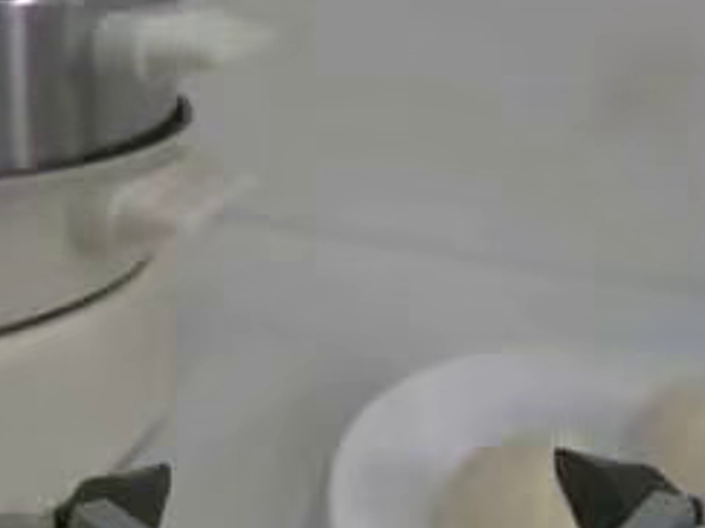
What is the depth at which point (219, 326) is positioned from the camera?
0.586 m

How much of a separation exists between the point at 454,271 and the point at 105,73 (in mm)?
438

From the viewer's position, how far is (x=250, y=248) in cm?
71.2

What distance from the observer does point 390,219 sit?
718 mm

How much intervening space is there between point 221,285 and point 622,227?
0.287 meters

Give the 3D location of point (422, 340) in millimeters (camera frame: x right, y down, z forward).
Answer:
(45, 50, 623)

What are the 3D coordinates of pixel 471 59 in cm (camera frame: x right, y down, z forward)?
(8.3, -14.4, 67.7)

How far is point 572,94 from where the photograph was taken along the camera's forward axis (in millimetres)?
670

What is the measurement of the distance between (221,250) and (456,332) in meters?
0.180

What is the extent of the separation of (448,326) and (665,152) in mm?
195

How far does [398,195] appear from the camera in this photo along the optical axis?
0.712m

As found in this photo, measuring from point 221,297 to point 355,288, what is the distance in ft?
0.358

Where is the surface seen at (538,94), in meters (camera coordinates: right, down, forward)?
(0.130, -0.119, 0.675)

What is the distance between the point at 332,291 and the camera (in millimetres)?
673

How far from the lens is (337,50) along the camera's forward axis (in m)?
0.692

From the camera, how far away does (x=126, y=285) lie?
0.366 m

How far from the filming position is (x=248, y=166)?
0.730 meters
